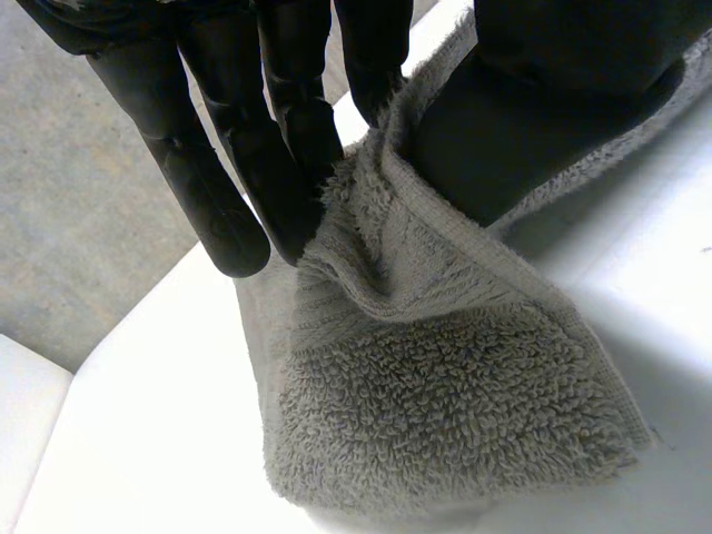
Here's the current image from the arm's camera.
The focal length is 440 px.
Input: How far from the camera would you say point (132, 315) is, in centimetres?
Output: 59 centimetres
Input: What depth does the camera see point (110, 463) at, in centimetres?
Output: 36 centimetres
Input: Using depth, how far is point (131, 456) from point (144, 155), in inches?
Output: 15 inches
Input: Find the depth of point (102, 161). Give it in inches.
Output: 22 inches
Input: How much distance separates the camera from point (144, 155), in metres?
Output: 0.57 metres
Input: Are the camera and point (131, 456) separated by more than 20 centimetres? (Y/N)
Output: Y
